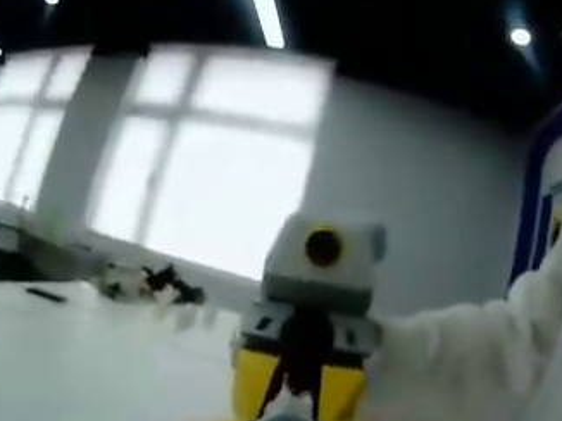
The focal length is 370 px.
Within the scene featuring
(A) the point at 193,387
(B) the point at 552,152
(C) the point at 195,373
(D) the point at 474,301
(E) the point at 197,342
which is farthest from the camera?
(D) the point at 474,301

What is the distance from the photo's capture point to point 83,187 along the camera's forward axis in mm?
2698

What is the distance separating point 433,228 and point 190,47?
2376mm

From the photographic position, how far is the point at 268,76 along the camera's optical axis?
267.3cm

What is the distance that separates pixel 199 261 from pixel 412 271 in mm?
1471

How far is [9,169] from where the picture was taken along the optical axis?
282.8 centimetres

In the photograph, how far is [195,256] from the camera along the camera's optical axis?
2511 millimetres

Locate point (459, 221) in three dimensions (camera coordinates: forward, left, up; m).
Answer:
(2.306, -1.228, -0.049)

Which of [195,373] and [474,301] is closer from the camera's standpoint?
[195,373]

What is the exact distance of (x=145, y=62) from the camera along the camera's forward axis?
9.278 feet

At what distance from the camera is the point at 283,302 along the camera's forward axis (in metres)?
0.241

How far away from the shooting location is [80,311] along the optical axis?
110.2 centimetres

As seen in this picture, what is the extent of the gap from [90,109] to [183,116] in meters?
0.936

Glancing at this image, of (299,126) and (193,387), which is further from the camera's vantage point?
(299,126)

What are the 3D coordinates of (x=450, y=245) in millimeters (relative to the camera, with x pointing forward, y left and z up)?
(2288, -1156, -215)

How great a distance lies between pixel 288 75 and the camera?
2655 millimetres

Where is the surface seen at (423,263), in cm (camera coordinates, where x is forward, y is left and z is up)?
(229.6, -95.3, -33.4)

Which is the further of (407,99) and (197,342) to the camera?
(407,99)

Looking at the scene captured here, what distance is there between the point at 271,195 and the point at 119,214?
1187mm

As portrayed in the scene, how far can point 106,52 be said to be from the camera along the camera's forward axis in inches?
114.24

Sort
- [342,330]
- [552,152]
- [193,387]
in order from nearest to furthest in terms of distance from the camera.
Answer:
[342,330] < [193,387] < [552,152]

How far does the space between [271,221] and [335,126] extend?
0.811 meters

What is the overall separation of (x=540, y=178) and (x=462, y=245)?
0.736 metres
